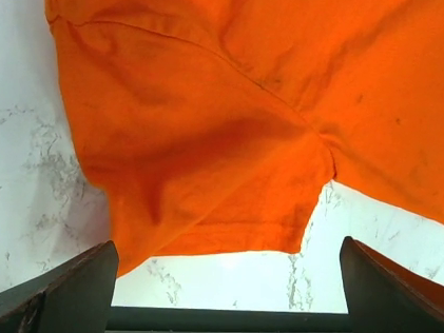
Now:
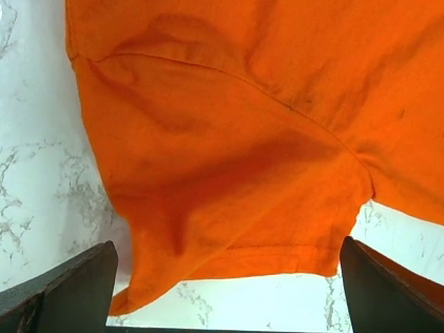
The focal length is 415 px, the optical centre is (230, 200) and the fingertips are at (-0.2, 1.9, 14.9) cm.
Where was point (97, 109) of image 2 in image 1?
[75, 75]
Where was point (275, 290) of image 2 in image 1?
[242, 267]
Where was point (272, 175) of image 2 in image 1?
[243, 151]
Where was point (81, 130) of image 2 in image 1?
[56, 97]
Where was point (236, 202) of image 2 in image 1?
[210, 176]
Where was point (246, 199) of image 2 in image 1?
[219, 173]
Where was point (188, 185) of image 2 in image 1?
[162, 159]
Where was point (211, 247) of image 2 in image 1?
[185, 219]
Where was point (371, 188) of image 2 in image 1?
[333, 168]
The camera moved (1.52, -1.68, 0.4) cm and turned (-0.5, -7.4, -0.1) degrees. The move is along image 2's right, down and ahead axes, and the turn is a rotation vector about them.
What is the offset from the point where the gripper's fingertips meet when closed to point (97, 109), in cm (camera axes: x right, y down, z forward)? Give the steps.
Same point in image 1: (75, 75)
Lens distortion: small
Without the rotation = (75, 75) rotated by (0.5, 7.4, 0.1) degrees = (133, 76)
Disparity in x = 133 - 97 = 36 px
Pixels from centre = 133 - 230 = -97 px
Depth = (focal length * move right - pixels from centre * move ahead) / disparity = (415 * 1.52 - (-97) * 0.4) / 36 = (630.8 - (-38.8)) / 36 = 669.6 / 36 = 18.6 cm
Right of the camera = (x - centre x) * depth / focal length = (97 - 230) * 18.6 / 415 = -6.0 cm
Down from the camera = (y - centre y) * depth / focal length = (109 - 200) * 18.6 / 415 = -4.1 cm
Offset = (right, down, depth) - fingertips = (-6.0, -4.1, 18.6) - (-0.2, 1.9, 14.9) = (-5.8, -6.0, 3.7) cm
Between the fingers? no
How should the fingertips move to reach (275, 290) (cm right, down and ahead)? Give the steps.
Same point in image 1: (242, 267)
Lens distortion: small
Without the rotation = (242, 267) rotated by (0.5, 7.4, 0.1) degrees = (296, 264)
Disparity in y = 264 - 290 = -26 px
Pixels from centre = 264 - 200 = 64 px
Depth = (focal length * move down - pixels from centre * move ahead) / disparity = (415 * (-1.68) - 64 * 0.4) / (-26) = (-697.2 - 25.6) / (-26) = -722.8 / (-26) = 27.8 cm
Right of the camera = (x - centre x) * depth / focal length = (275 - 230) * 27.8 / 415 = 3.0 cm
Down from the camera = (y - centre y) * depth / focal length = (290 - 200) * 27.8 / 415 = 6.0 cm
Offset = (right, down, depth) - fingertips = (3.0, 6.0, 27.8) - (-0.2, 1.9, 14.9) = (3.2, 4.1, 12.9) cm
Between the fingers? no
